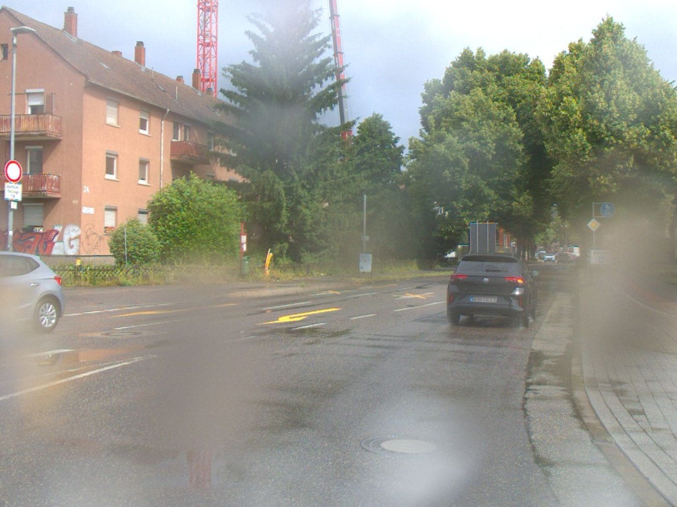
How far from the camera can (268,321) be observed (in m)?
17.7

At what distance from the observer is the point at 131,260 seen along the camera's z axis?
39.7 metres

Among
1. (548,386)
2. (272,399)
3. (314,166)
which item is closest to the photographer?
(272,399)

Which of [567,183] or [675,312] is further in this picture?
[567,183]

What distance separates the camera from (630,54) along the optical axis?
34670mm

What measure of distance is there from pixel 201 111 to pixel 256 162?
1120 cm

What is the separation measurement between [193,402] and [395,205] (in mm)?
60238

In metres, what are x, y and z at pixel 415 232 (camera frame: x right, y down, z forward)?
(7.03, -1.82, 74.39)

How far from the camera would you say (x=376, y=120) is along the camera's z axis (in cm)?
7237

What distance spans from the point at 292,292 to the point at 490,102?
111 feet

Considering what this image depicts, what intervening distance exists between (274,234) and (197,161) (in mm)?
7589

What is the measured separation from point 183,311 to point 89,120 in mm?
24174

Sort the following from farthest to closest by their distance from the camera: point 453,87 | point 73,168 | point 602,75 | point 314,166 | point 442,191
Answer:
point 453,87 → point 442,191 → point 314,166 → point 73,168 → point 602,75

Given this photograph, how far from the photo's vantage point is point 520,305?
16.4m

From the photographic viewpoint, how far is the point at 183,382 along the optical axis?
9.42 m

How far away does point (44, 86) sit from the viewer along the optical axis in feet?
137

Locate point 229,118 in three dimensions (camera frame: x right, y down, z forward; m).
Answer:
(-6.48, -7.64, 48.78)

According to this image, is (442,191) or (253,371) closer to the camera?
(253,371)

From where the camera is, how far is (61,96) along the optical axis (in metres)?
41.5

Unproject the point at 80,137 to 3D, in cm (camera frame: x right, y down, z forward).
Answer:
(-1294, -553, 4129)

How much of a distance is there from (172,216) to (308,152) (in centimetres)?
953

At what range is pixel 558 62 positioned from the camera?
62.8m

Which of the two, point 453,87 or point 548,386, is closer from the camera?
point 548,386
